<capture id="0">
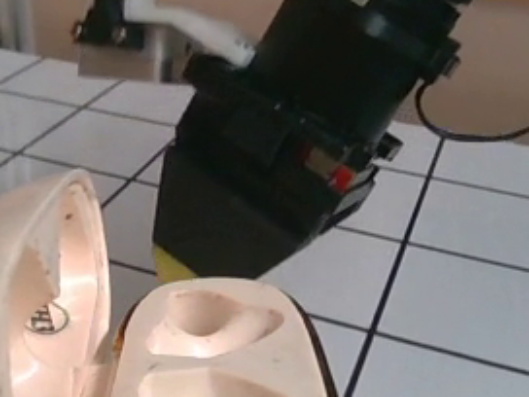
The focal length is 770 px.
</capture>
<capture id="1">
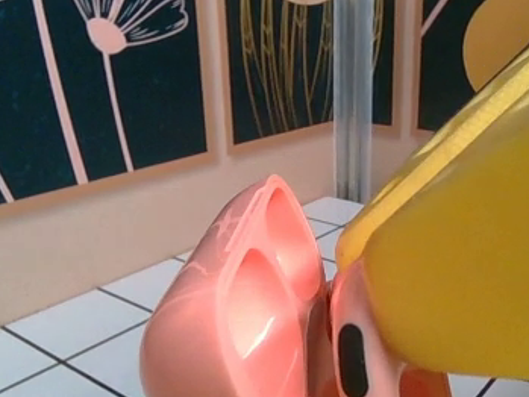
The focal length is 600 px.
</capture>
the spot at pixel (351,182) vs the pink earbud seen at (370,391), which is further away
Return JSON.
{"result": "spot at pixel (351,182)"}

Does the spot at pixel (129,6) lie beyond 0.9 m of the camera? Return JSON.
{"result": false}

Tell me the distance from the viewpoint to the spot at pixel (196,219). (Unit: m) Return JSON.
{"result_m": 0.735}

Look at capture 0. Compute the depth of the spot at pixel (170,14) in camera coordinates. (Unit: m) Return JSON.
{"result_m": 0.285}

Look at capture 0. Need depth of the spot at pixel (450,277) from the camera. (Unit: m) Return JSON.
{"result_m": 0.480}

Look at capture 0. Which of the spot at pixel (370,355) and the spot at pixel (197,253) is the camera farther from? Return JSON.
{"result": "spot at pixel (370,355)"}

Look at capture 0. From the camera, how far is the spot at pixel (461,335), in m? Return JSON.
{"result_m": 0.431}

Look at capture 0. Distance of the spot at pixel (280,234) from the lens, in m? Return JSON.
{"result_m": 0.263}

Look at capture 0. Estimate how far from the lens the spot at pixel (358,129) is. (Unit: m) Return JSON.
{"result_m": 0.271}

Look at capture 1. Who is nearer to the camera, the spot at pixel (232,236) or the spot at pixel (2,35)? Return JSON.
{"result": "spot at pixel (232,236)"}

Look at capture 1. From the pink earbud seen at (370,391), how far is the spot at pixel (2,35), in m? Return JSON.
{"result_m": 0.554}

